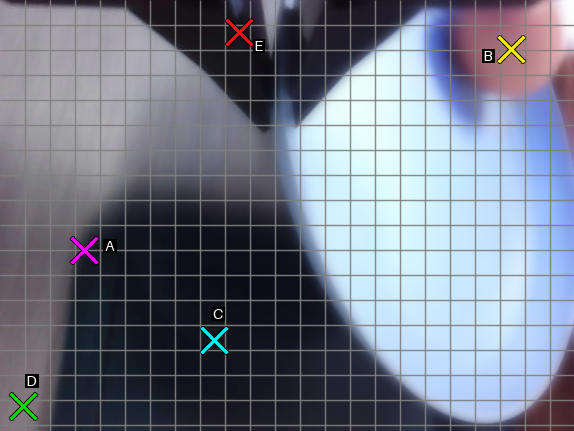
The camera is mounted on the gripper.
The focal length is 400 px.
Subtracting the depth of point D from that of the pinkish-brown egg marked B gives 5.3 centimetres.
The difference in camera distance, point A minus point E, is 6.5 centimetres.
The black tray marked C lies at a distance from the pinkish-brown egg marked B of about 17.5 centimetres.
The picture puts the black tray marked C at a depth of 15.7 centimetres.
